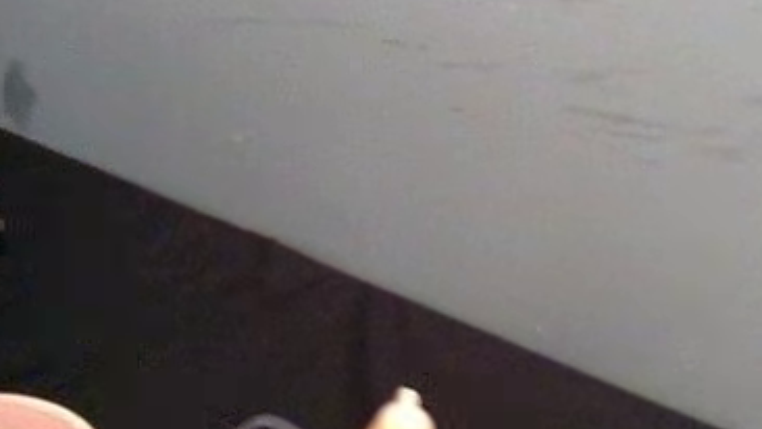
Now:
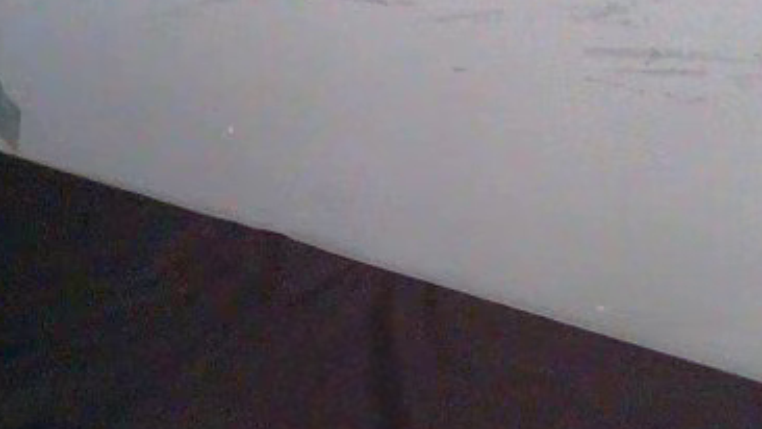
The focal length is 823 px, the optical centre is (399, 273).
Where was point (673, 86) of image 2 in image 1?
[634, 147]
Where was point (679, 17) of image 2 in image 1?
[645, 90]
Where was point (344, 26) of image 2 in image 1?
[358, 59]
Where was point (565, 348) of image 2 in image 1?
[516, 364]
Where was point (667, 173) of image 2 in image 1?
[621, 220]
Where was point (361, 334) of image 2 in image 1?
[337, 331]
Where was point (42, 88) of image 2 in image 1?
[61, 78]
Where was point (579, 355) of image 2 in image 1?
[528, 370]
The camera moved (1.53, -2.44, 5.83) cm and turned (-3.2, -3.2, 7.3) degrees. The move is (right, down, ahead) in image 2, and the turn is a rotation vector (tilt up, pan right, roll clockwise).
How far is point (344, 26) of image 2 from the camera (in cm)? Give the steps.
In image 1: (358, 59)
Lens distortion: small
With the camera's turn undone = (358, 59) rotated by (3.2, 3.2, -7.3) degrees = (373, 14)
Shift in x = 373 - 344 = 29 px
Pixels from centre = 373 - 399 = -26 px
Depth = (focal length · move right - pixels from centre · move ahead) / shift = (823 · 1.53 - (-26) · 5.83) / 29 = (1259.19 - (-151.58)) / 29 = 1410.77 / 29 = 48.6 cm
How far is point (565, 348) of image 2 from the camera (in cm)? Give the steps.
In image 1: (516, 364)
Lens distortion: small
With the camera's turn undone = (516, 364) rotated by (3.2, 3.2, -7.3) degrees = (570, 300)
Shift in y = 300 - 348 = -48 px
Pixels from centre = 300 - 273 = 27 px
Depth = (focal length · move down - pixels from centre · move ahead) / shift = (823 · (-2.44) - 27 · 5.83) / (-48) = (-2008.12 - 157.41) / (-48) = -2165.53 / (-48) = 45.1 cm
